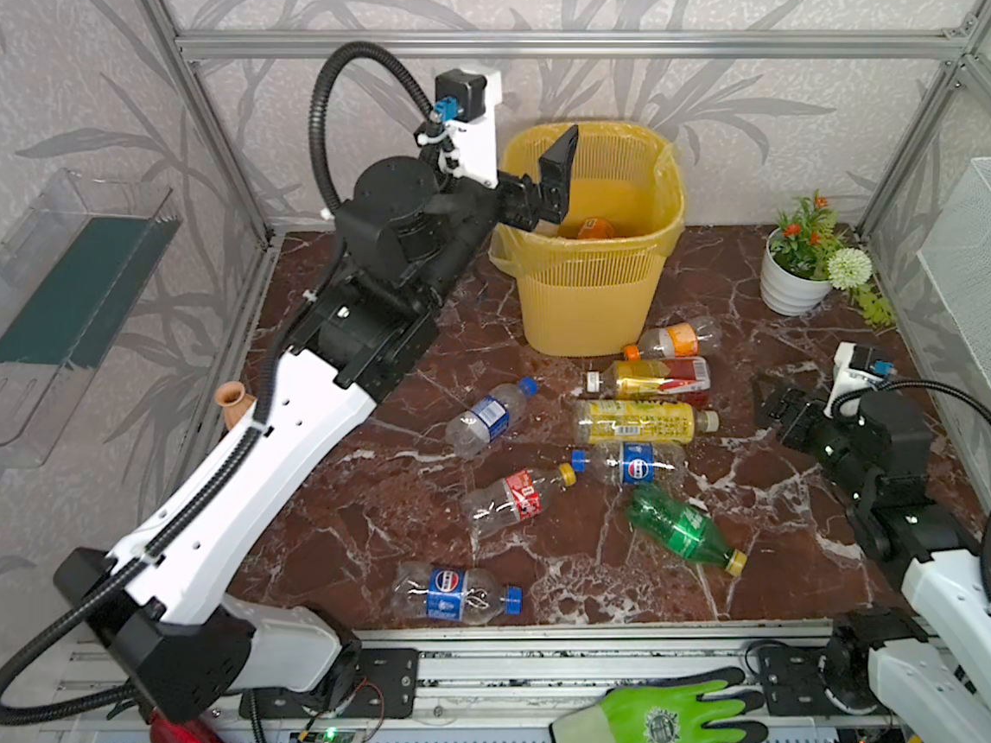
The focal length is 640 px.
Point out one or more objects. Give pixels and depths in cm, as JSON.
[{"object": "green plastic bottle", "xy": [687, 529], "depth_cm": 81.1}, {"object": "Pepsi bottle", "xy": [622, 463], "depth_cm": 87.3}, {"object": "potted artificial flower plant", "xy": [810, 253], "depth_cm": 100.0}, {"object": "clear bottle blue cap", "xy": [486, 419], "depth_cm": 91.6}, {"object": "green black work glove", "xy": [674, 735], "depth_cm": 70.4}, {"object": "green circuit board", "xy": [339, 742], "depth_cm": 71.6}]
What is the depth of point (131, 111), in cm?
89.4
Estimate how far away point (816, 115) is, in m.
1.087
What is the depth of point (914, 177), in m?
1.136
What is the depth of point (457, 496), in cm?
90.1
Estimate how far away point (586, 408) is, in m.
0.920
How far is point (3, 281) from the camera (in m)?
0.677
